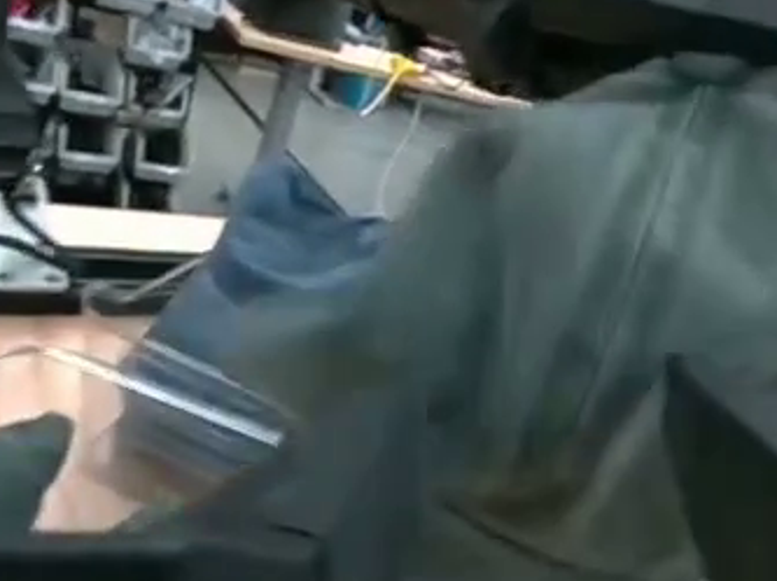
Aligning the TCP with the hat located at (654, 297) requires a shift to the right.
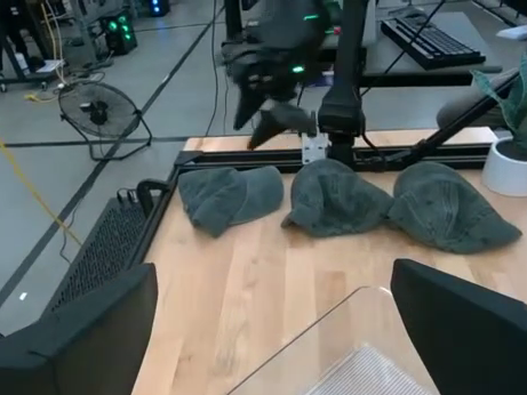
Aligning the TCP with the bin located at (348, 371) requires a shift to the right.
